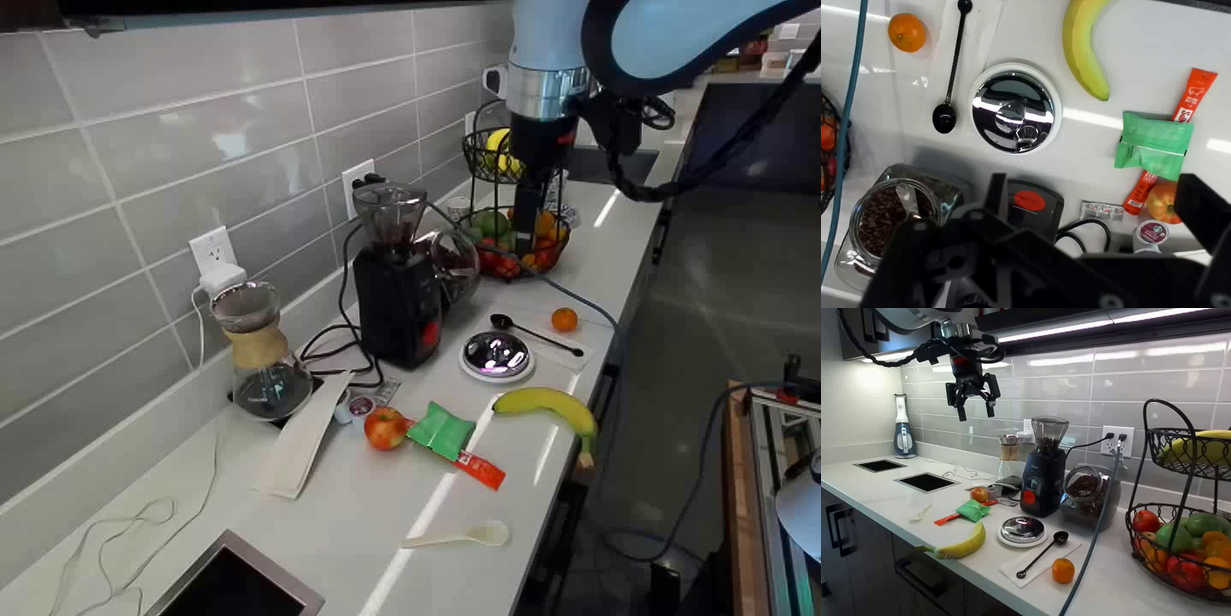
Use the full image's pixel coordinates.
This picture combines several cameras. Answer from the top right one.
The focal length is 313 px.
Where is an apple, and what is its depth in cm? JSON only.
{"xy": [1160, 205], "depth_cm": 47.5}
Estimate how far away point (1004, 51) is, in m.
0.471
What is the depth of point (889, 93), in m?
0.531
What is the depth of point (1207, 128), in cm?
46.8
